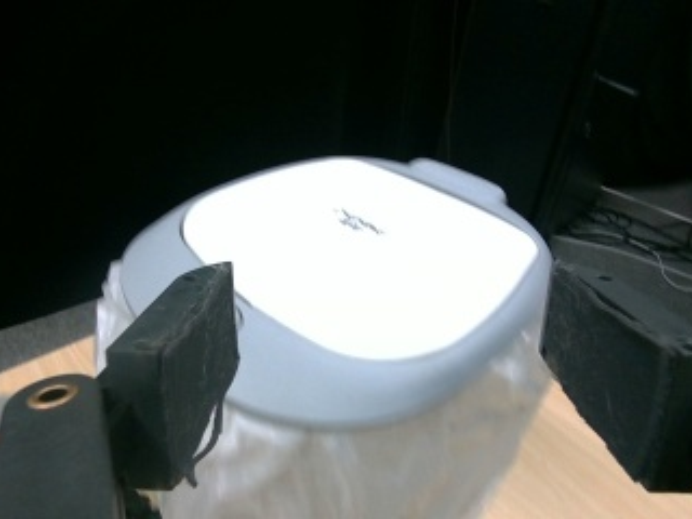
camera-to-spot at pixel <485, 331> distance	20.0 cm
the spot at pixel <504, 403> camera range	23.5 cm
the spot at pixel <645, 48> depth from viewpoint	165.6 cm
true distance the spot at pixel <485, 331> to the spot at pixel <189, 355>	15.2 cm
